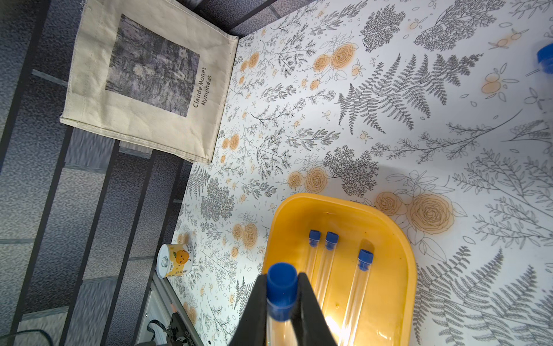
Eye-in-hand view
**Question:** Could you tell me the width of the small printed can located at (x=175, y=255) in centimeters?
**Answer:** 8.8cm

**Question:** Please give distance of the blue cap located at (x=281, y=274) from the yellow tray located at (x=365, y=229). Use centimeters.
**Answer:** 18.8cm

